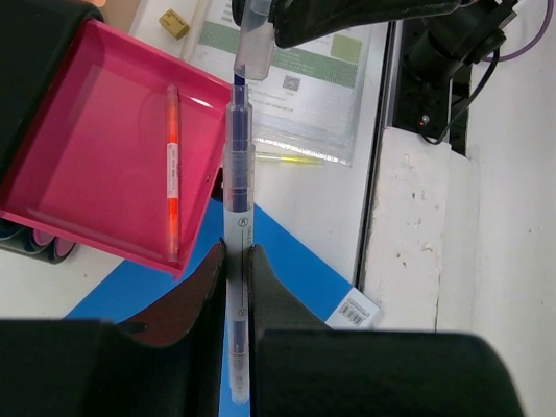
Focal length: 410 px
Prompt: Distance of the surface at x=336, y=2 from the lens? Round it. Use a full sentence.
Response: In this image, the depth of the surface at x=336, y=2 is roughly 11 cm.

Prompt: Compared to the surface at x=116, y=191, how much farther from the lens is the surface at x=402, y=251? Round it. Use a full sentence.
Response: The surface at x=402, y=251 is more remote from the camera than the surface at x=116, y=191 by 16 cm.

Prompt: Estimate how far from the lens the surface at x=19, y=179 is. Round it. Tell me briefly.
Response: The surface at x=19, y=179 is at a depth of 28 cm.

